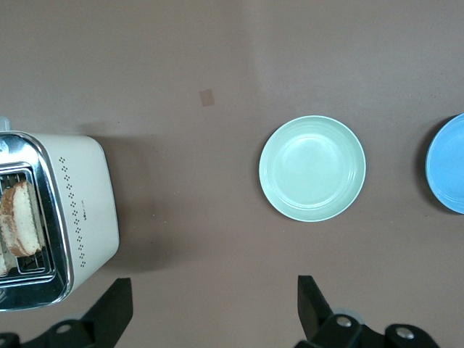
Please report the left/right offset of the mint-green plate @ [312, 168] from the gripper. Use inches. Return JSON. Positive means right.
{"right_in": 6.3}
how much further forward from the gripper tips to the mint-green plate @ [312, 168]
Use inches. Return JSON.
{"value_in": 14.9}
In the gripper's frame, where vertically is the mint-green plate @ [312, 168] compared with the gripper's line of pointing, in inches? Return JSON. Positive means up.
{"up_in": 1.8}
